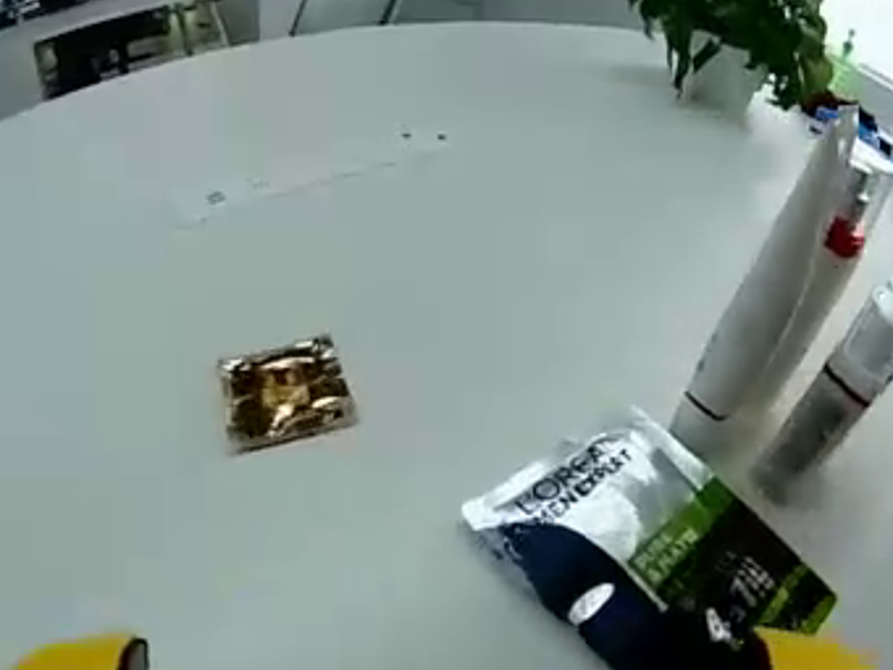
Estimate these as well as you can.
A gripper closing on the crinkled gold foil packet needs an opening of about 6.3 centimetres.
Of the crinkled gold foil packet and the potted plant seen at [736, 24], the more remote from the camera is the potted plant.
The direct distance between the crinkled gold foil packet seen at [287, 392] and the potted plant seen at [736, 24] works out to 83.1 centimetres.
